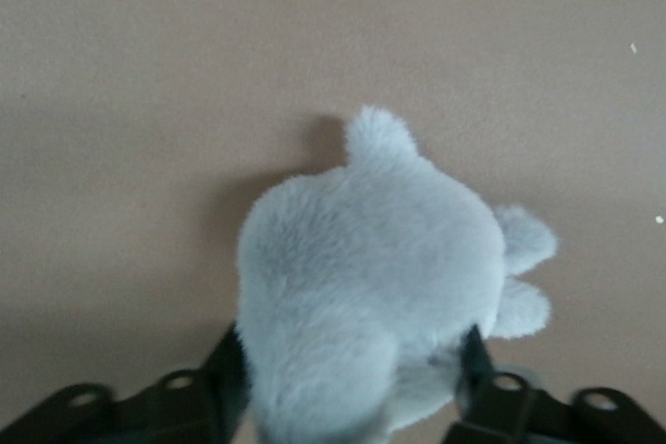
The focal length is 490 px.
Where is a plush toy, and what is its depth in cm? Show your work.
Position in the image: (372, 253)
Edge pixels: (251, 393), (478, 196)
Size in the image = √((478 - 251)² + (393 - 196)²) = 301 px
Real size ≈ 8.5 cm
Distance = focal length × real size / size in the image = 490 × 8.5 / 301 = 13.8 cm
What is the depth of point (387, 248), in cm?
13.2
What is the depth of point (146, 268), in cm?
16.1
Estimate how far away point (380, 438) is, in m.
0.12
